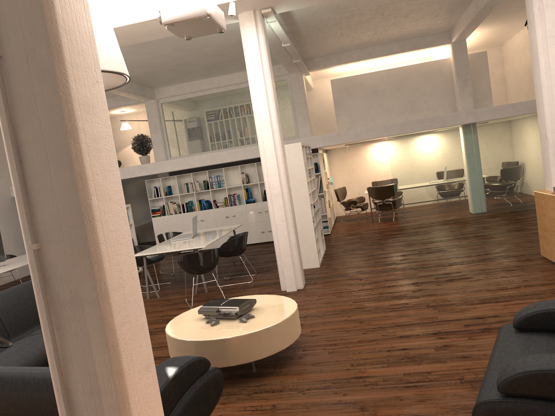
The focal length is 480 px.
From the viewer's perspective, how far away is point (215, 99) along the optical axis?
50.1 ft

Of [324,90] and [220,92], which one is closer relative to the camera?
[220,92]

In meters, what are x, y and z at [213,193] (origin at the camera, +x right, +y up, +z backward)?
(-2.02, 0.45, -15.22)

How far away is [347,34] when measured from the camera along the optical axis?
1229 cm

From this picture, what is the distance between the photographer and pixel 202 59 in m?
12.6

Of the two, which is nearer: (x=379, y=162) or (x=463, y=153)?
(x=463, y=153)

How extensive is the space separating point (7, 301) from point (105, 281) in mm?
5288

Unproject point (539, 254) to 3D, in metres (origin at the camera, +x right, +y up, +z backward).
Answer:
(4.68, -0.84, -8.58)

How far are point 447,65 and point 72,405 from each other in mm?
14411

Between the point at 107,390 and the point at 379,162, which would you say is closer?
the point at 107,390

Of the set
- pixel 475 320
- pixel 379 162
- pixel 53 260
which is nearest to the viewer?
pixel 53 260

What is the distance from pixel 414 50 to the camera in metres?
14.0

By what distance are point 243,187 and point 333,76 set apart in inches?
251

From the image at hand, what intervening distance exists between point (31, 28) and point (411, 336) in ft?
16.7

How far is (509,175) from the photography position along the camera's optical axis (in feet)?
44.1

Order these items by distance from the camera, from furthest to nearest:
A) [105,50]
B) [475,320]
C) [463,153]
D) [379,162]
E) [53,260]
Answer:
[379,162] > [463,153] > [475,320] > [105,50] > [53,260]

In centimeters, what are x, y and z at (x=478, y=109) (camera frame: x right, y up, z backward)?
(544, 266, -1302)

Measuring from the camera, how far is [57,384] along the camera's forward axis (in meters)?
2.47

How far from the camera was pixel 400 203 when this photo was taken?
14.0 meters

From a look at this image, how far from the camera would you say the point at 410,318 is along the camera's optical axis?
643 cm

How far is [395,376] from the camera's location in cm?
486

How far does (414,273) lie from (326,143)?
20.0ft

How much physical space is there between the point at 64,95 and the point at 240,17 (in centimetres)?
671
